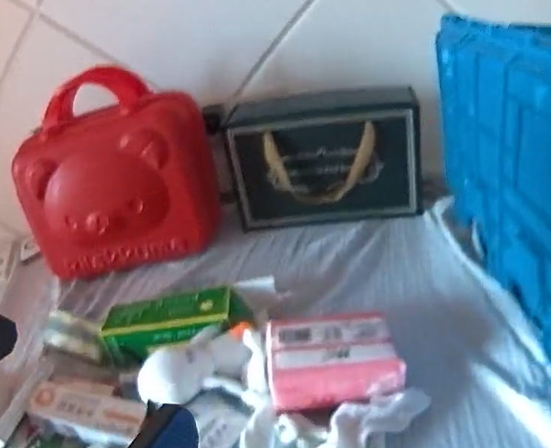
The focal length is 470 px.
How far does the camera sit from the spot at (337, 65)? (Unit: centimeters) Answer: 77.0
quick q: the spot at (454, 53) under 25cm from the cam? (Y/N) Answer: N
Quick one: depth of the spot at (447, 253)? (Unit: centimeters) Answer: 56.5
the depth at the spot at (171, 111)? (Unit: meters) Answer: 0.588
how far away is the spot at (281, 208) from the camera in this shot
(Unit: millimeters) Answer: 693
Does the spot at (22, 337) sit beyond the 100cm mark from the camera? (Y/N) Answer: N
